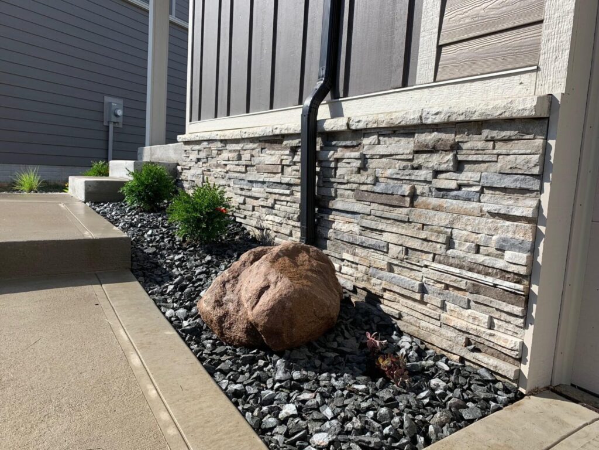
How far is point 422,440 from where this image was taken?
163cm

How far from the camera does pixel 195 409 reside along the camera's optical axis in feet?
5.57

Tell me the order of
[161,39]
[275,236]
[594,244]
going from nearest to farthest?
[594,244]
[275,236]
[161,39]

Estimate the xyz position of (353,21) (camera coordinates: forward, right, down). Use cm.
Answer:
(292, 37, -140)

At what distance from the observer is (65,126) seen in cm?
833

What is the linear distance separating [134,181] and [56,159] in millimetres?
4719

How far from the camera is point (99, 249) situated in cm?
320

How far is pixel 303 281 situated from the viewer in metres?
2.26

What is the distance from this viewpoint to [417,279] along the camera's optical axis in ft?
7.91

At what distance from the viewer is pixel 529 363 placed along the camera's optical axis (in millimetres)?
1913

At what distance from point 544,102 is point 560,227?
56 centimetres

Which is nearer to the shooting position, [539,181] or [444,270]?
[539,181]

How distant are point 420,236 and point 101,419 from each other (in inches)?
69.5

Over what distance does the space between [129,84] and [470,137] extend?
8956mm

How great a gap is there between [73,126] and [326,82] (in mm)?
7237

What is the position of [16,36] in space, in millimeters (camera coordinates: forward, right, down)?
(7465, -5011, -3335)

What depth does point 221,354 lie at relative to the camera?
2242mm

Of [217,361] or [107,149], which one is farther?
[107,149]

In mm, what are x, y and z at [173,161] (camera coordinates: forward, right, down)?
(5590, -1669, -840)

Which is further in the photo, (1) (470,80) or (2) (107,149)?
(2) (107,149)

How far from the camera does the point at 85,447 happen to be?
1.45m

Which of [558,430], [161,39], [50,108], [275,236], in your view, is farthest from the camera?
[50,108]

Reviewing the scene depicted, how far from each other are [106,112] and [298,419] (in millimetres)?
8736
